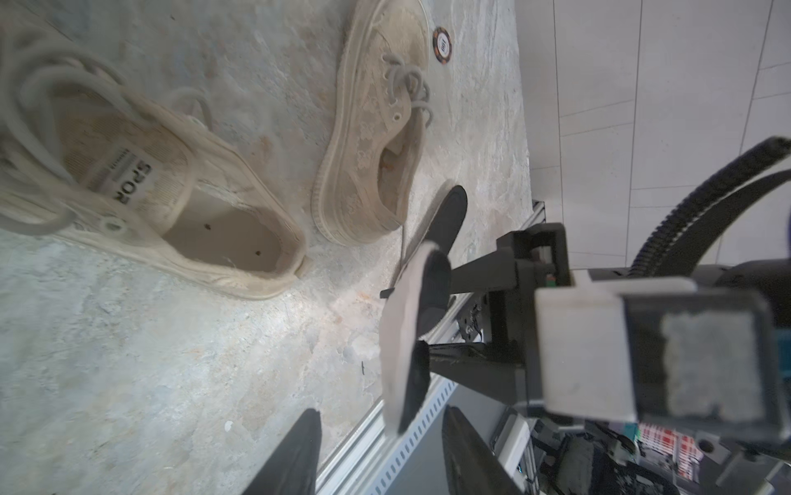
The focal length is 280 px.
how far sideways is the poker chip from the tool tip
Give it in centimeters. 8.4 cm right.
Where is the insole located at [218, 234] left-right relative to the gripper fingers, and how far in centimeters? 12.0 cm left.
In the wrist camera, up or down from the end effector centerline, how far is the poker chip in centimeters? 16.2 cm up.
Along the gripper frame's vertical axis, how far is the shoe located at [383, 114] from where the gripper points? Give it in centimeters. 8.5 cm up.
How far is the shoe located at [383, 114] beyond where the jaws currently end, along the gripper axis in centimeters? 20.4 cm.
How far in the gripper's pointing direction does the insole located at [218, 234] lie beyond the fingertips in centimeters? 12.4 cm.
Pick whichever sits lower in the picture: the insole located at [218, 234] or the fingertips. The fingertips.
